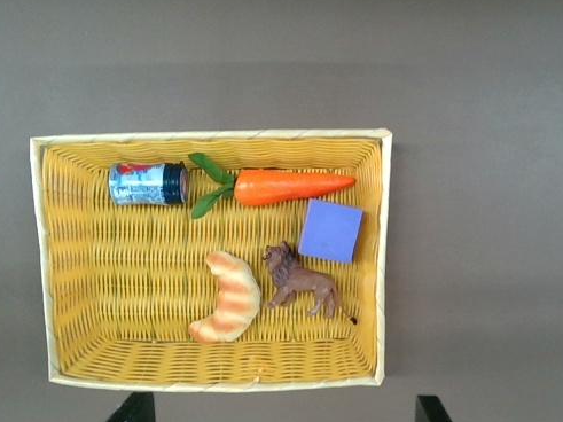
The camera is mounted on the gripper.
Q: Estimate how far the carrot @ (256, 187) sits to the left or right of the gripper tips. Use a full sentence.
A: Lining my fingers up with the carrot @ (256, 187) takes a sideways move of 0.058 meters to the left.
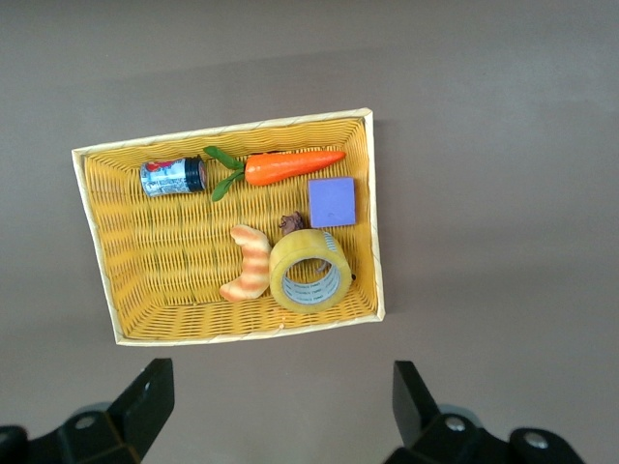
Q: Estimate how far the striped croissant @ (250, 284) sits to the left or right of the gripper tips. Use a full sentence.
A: Lining my fingers up with the striped croissant @ (250, 284) takes a sideways move of 0.075 meters to the left.
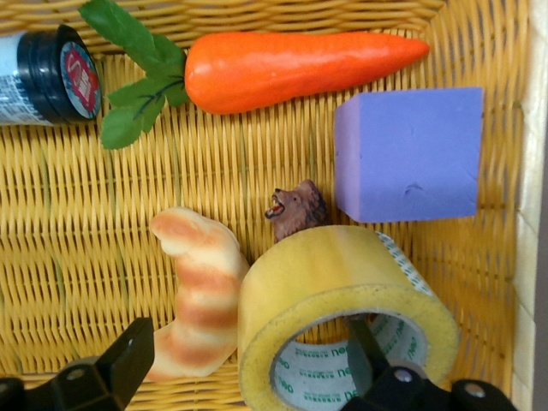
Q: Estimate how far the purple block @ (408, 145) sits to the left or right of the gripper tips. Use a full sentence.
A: Lining my fingers up with the purple block @ (408, 145) takes a sideways move of 0.073 meters to the right.
